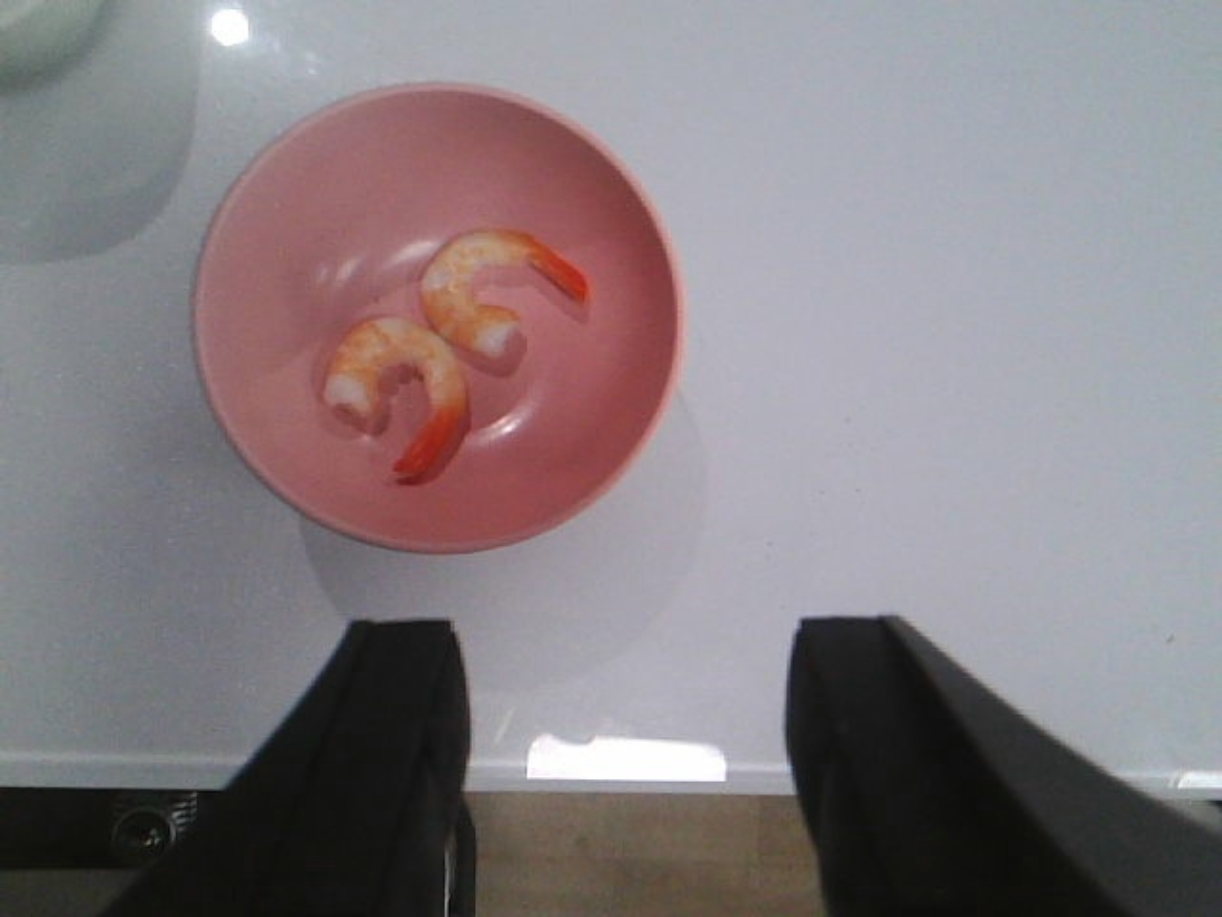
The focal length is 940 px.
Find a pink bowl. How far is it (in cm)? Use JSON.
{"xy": [325, 237], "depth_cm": 30.2}
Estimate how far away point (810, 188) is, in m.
0.361
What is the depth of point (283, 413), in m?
0.286
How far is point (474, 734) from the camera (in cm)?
31.2
